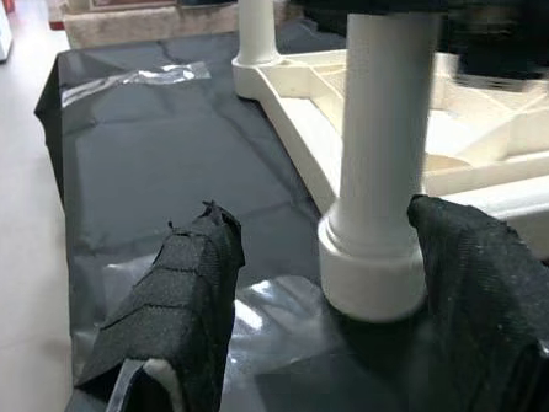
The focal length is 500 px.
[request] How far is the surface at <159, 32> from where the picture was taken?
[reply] 43.2 inches.
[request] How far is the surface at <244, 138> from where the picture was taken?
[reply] 16.6 inches.
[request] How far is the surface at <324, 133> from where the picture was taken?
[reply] 16.3 inches.
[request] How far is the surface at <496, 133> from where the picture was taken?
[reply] 13.0 inches.
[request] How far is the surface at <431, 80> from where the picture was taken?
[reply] 7.3 inches.
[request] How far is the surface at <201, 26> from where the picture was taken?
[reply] 44.3 inches.
